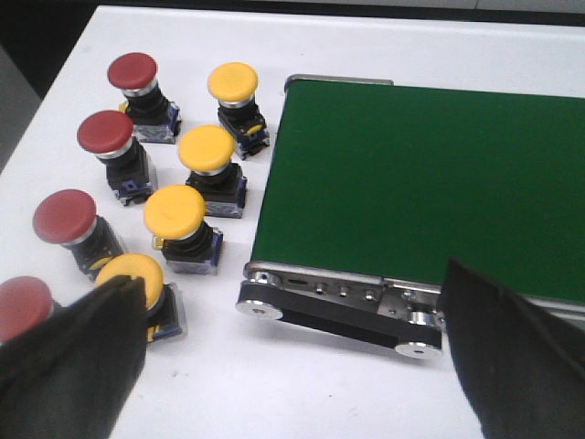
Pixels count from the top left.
How far from the camera would you say the yellow button at (232, 82) is, in inches? No need to be exact. Answer in JSON. Answer: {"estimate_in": 13}
Check whether the width of the yellow button at (232, 82) is under 3 inches. Answer in JSON. Answer: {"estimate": true}
